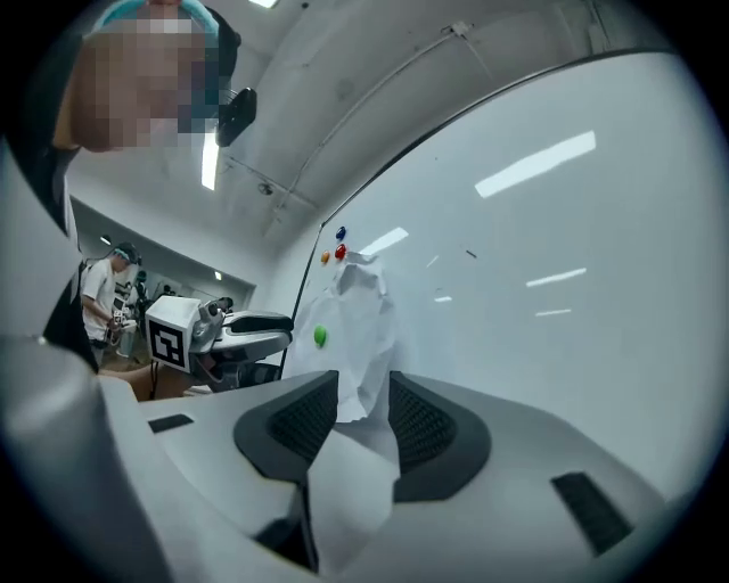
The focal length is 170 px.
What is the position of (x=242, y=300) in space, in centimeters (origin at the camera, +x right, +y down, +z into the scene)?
(-289.5, 28.6, 355.1)

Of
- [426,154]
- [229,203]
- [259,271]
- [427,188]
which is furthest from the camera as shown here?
[259,271]

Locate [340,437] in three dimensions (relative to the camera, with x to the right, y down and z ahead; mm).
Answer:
(-28, 171, 158)

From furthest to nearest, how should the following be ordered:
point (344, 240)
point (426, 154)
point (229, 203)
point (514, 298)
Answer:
point (229, 203), point (344, 240), point (426, 154), point (514, 298)

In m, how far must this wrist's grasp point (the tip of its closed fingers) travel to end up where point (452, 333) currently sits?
0.075

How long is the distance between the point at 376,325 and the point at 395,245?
0.098m

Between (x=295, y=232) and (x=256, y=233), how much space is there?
0.985m

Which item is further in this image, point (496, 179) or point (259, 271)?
point (259, 271)

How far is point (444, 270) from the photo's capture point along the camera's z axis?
5.45 inches

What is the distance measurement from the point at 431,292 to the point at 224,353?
0.805 ft

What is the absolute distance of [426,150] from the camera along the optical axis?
22.0cm

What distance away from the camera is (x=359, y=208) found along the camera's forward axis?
0.336 metres

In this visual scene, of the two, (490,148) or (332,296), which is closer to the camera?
(490,148)

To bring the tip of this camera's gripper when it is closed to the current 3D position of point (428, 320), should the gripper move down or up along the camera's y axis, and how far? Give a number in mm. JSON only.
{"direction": "up", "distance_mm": 26}

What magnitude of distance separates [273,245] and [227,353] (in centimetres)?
368.0

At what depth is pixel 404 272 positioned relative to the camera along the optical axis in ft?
0.574

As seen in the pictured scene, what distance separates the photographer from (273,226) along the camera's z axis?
280.0cm

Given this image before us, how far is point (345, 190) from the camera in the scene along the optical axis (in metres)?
1.698

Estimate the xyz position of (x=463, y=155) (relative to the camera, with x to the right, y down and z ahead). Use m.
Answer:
(0.118, -0.159, 0.158)

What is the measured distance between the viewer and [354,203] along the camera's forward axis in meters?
0.372

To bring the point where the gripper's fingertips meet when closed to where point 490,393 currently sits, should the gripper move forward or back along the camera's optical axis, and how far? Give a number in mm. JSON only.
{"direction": "back", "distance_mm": 26}

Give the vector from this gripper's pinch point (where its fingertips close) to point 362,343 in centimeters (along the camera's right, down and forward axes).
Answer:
(0.5, 0.8, 7.7)

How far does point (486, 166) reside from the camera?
129 millimetres

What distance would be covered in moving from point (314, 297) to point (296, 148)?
2152 mm

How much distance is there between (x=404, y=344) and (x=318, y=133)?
216.3 centimetres

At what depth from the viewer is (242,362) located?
185 millimetres

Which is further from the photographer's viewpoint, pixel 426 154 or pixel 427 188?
pixel 426 154
